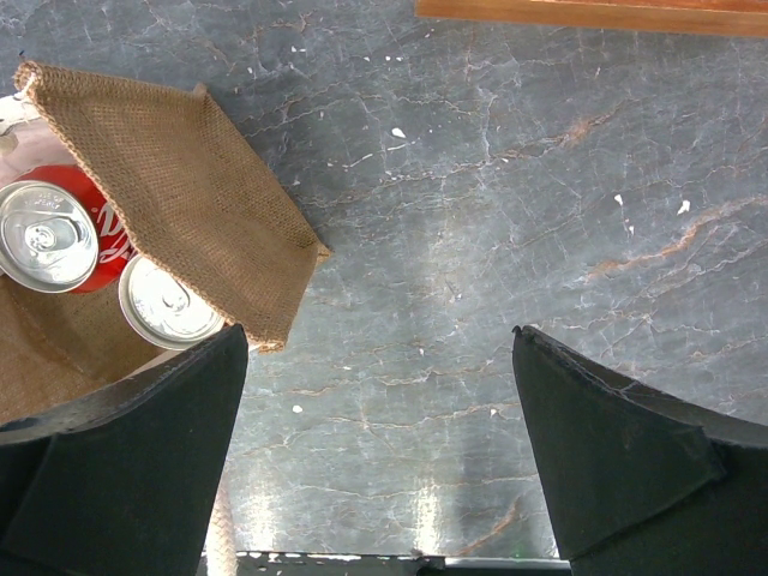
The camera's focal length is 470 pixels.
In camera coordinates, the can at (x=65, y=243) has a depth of nine inches.
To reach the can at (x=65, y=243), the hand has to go left.
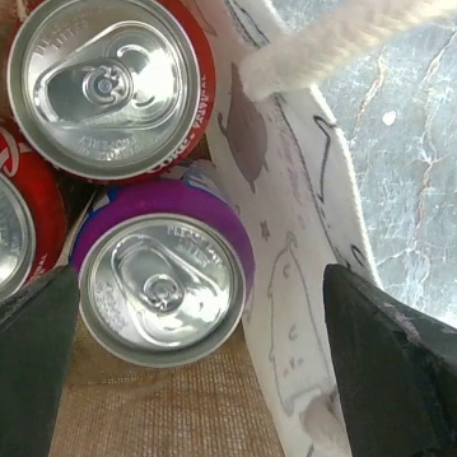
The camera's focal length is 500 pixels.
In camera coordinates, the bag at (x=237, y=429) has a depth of eight inches.
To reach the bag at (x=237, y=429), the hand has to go right.
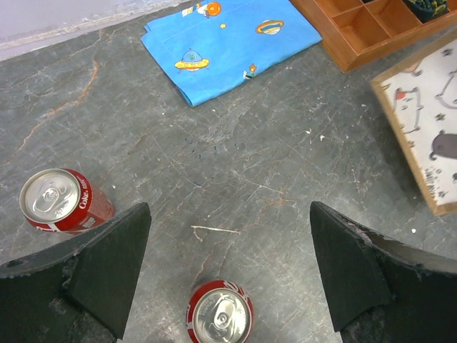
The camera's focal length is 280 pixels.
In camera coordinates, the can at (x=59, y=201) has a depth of ten inches.
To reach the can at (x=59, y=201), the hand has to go left.
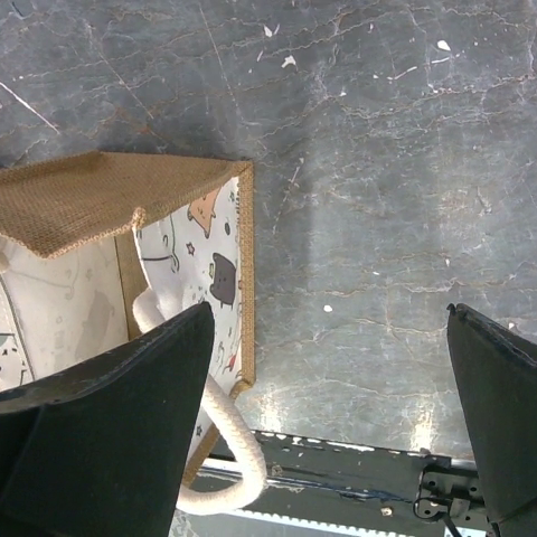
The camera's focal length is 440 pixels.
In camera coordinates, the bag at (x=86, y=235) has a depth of nine inches.
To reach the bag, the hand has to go left.
